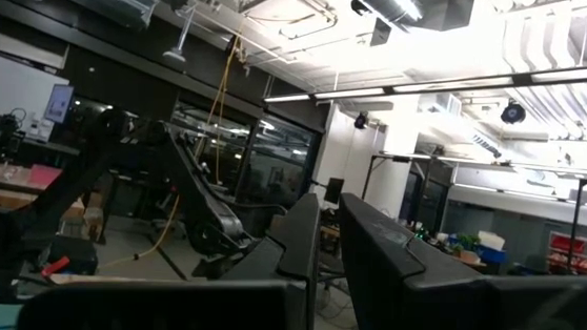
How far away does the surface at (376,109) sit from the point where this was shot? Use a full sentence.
From where the picture was taken, the surface at (376,109) is about 501.6 centimeters away.
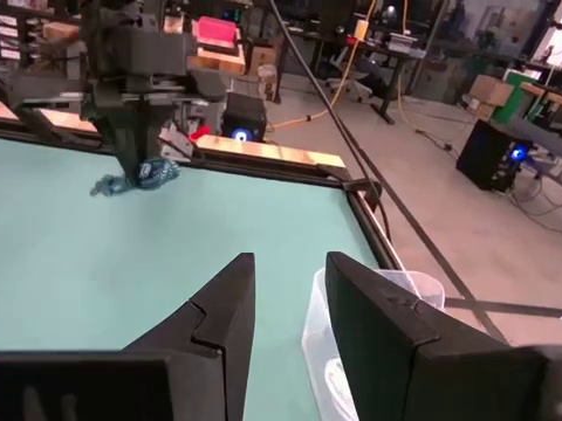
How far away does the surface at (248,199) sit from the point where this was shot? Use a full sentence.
From where the picture was taken, the surface at (248,199) is about 60.6 centimeters away.
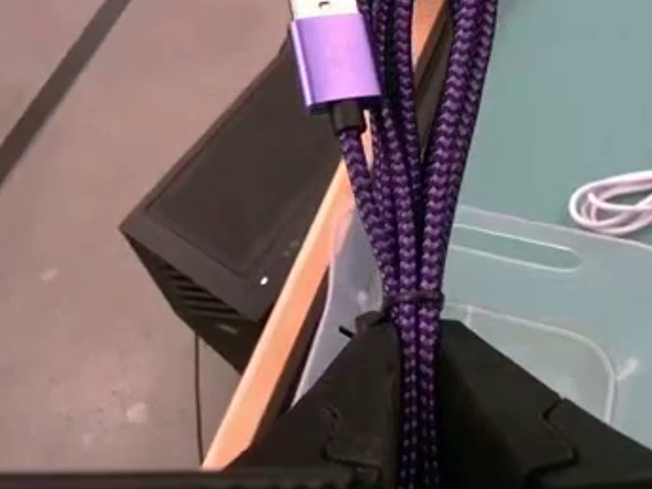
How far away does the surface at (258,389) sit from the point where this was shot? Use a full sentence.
From where the picture was taken, the surface at (258,389) is about 28.6 centimeters away.
